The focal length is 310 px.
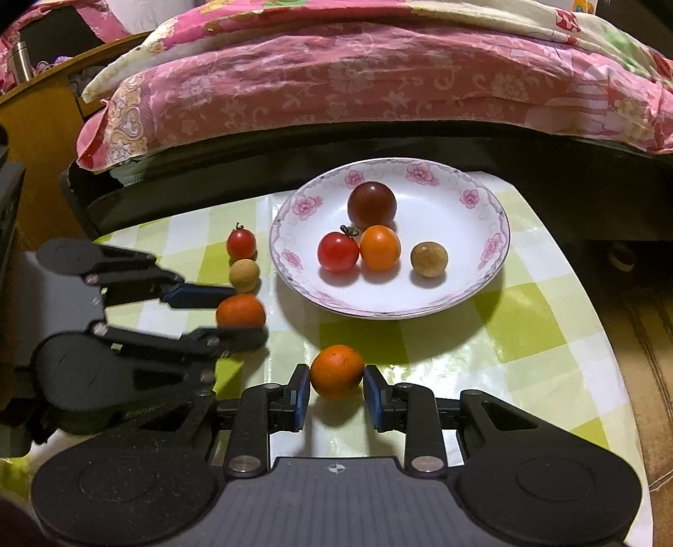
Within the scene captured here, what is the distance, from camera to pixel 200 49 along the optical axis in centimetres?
24.9

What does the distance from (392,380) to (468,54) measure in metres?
0.304

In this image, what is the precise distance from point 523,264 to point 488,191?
6.7 cm

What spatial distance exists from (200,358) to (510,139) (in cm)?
34.4

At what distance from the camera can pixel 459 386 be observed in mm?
171

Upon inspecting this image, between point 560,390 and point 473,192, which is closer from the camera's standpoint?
point 560,390

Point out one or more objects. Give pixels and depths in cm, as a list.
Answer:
- smaller orange fruit [336, 371]: 13.8 cm
- plate [483, 277]: 17.7 cm
- tan longan [244, 275]: 23.8 cm
- dark tomato [372, 205]: 23.6 cm
- orange tomato [380, 248]: 21.7 cm
- small red tomato [241, 243]: 26.1 cm

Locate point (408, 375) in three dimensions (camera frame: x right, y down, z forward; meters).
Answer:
(0.042, 0.048, 0.183)

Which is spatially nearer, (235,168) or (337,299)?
(337,299)

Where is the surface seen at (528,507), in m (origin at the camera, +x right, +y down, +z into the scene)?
(0.033, 0.037, 0.038)

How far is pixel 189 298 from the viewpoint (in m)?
0.188

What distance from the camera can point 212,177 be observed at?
312mm

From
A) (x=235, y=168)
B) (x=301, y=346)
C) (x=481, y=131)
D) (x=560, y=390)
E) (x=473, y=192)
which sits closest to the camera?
(x=560, y=390)

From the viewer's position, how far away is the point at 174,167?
319mm

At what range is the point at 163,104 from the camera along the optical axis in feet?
0.854

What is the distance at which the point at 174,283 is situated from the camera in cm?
18.3

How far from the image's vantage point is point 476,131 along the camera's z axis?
27.0 centimetres

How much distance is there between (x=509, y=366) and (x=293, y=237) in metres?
0.189
